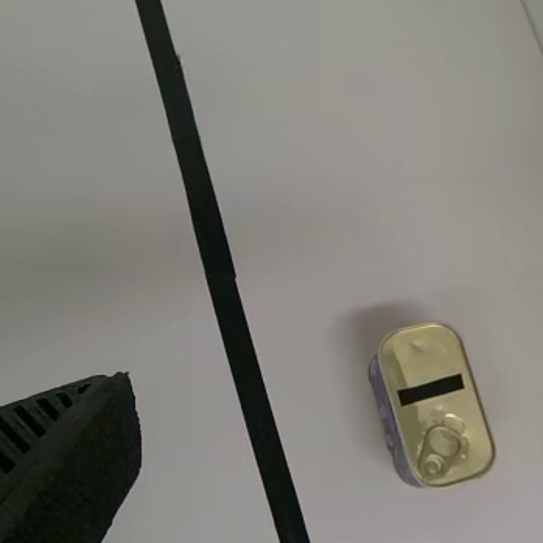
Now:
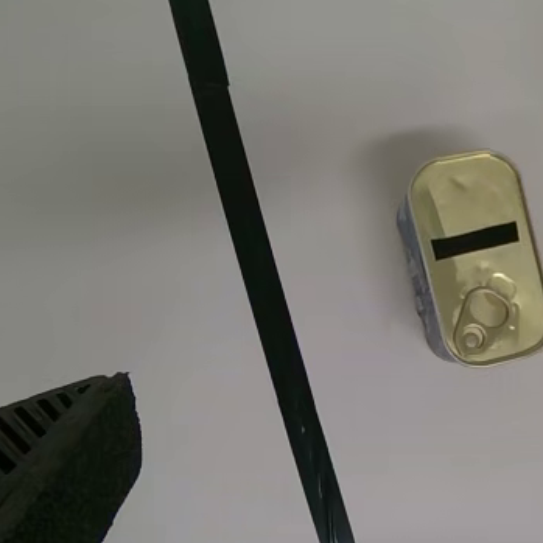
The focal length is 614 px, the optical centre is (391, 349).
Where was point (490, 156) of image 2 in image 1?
[439, 325]
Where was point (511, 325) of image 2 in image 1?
[462, 455]
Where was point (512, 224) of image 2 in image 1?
[458, 376]
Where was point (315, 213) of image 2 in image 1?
[303, 372]
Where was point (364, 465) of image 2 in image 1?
out of view
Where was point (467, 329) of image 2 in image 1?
[428, 458]
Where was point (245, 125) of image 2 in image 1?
[248, 305]
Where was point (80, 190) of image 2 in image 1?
[117, 359]
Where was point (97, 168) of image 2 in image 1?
[131, 341]
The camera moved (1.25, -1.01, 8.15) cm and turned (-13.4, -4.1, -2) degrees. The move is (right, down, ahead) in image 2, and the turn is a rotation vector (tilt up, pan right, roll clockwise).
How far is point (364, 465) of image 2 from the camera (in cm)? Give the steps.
Same point in image 1: out of view, so can't triangulate
Depth ~ 32.4 cm
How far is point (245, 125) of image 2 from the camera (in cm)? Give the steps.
Same point in image 1: (248, 305)
Lens distortion: small
With the camera's turn undone = (248, 305) rotated by (13.4, 4.1, 2) degrees = (293, 153)
Disparity in x = 293 - 245 = 48 px
Pixels from centre = 293 - 391 = -98 px
Depth = (focal length * move right - pixels from centre * move ahead) / disparity = (614 * 1.25 - (-98) * 8.15) / 48 = (767.5 - (-798.7)) / 48 = 1566.2 / 48 = 32.6 cm
